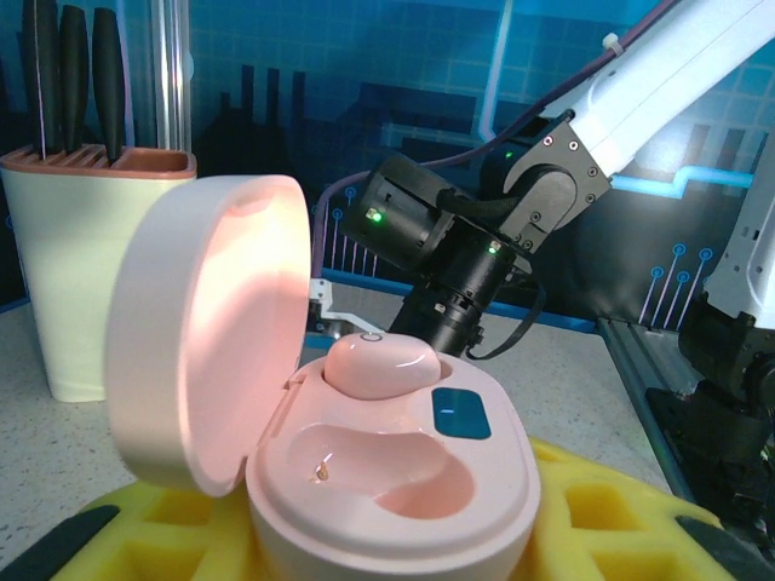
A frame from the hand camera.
<question>Which direction, right or left, must x grow across the image so that the lid located at (167,332) gets a larger x than the pink earbud located at (369,366)?</question>
<answer>left</answer>
<question>Would the left-right distance between the pink earbud located at (369,366) and the lid located at (167,332) start shrinking if the pink earbud located at (369,366) rolled toward the right of the picture?</question>
<answer>no</answer>
